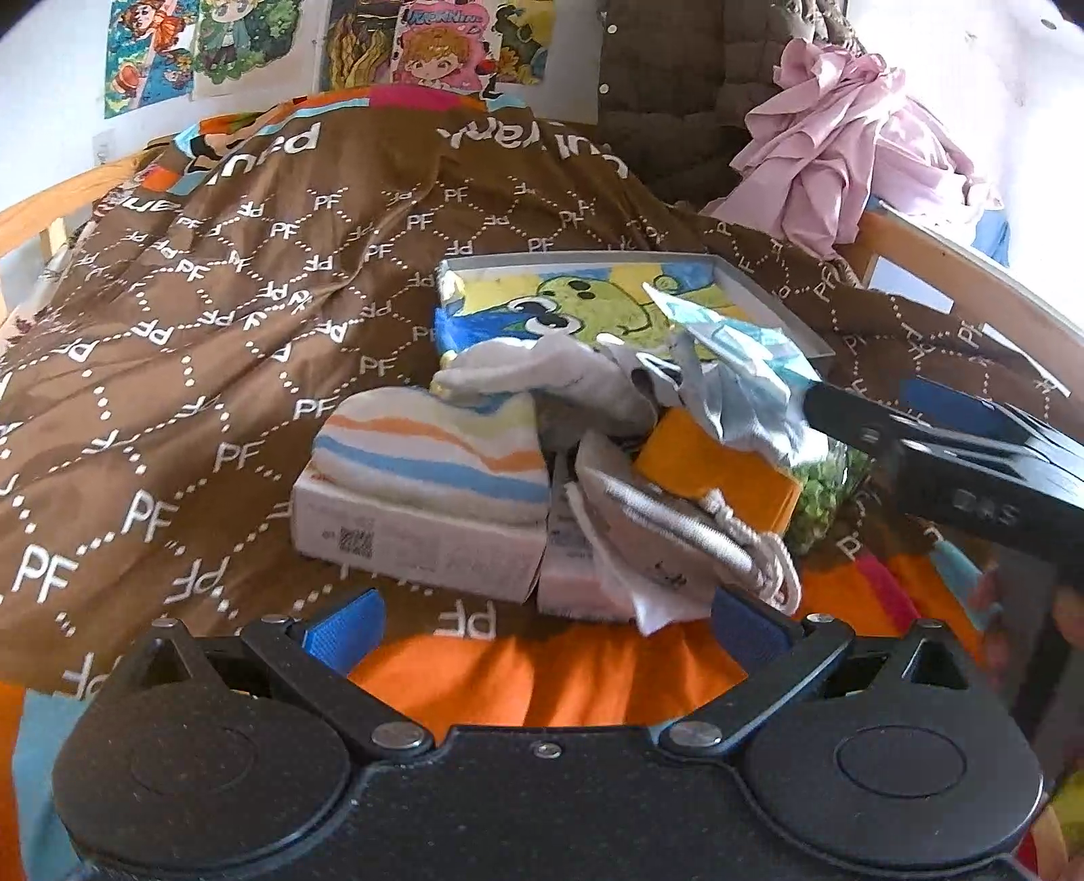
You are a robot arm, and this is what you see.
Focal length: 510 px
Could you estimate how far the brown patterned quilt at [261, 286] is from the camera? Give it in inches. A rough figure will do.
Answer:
about 17 in
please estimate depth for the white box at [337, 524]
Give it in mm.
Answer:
about 232 mm
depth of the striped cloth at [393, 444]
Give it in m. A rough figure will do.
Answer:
about 0.24 m
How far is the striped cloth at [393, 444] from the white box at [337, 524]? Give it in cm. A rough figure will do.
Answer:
about 5 cm
